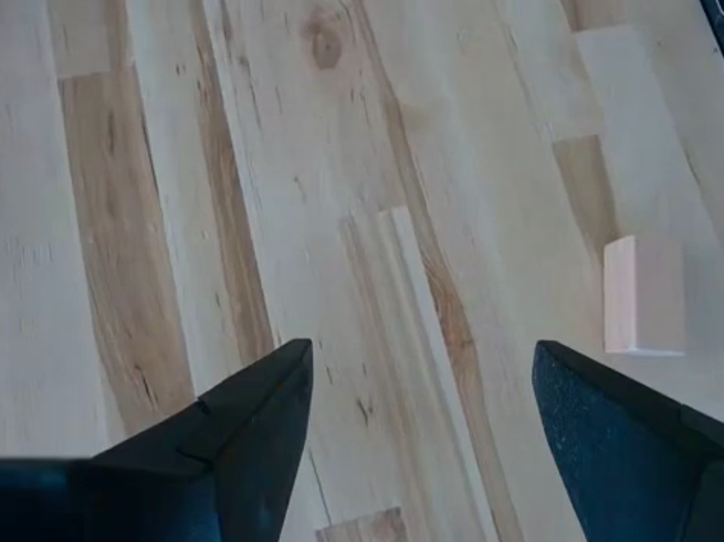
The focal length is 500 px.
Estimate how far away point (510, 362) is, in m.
0.263
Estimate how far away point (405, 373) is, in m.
0.257
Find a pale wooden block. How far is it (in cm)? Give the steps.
Location: (643, 258)
Opposite edges: (642, 237), (645, 354)
Size in pixels = √((645 − 642)² + (354 − 237)²) = 117 px
True size ≈ 5.9 cm
Depth = focal length × true size ÷ size in pixels = 500 × 5.9 ÷ 117 = 25.2 cm
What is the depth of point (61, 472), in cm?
3.5
